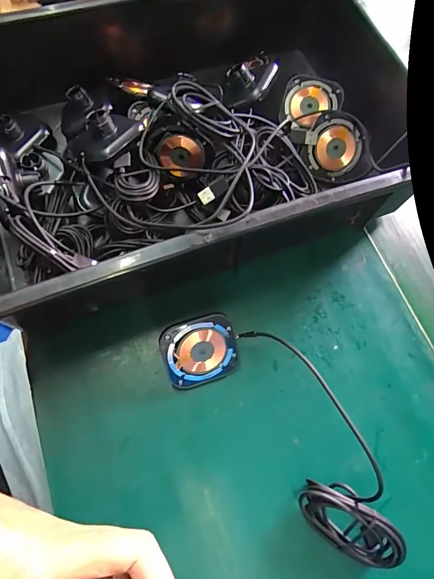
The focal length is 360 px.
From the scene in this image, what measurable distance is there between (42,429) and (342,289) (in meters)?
0.286

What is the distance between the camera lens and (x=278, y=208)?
0.260 m

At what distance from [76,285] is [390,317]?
10.67 inches

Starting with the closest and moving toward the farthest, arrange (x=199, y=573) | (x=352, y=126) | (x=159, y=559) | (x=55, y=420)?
(x=159, y=559) → (x=199, y=573) → (x=55, y=420) → (x=352, y=126)

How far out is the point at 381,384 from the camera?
0.315m

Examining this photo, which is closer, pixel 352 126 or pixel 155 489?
pixel 155 489

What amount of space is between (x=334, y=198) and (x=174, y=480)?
250mm

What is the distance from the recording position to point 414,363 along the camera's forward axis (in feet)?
1.053

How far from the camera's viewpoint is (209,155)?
0.324 meters

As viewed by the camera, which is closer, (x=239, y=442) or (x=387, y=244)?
(x=239, y=442)

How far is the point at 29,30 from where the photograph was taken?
0.327 m

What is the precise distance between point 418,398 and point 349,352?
0.067 metres

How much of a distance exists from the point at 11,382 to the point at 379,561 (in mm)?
379

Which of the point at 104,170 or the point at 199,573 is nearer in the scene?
the point at 199,573

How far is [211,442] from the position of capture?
298 millimetres

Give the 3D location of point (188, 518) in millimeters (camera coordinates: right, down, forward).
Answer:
(-22, 175, 278)

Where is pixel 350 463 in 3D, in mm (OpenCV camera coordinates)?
(106, 139, 289)

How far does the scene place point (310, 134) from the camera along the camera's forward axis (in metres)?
0.355

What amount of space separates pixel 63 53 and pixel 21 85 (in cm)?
6.4

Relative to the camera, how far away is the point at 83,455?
0.287 metres

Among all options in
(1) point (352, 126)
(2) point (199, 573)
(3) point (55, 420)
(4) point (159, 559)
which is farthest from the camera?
(1) point (352, 126)

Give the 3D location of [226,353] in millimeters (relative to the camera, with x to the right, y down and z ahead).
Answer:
(8, 53, 301)

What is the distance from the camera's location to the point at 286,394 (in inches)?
12.10
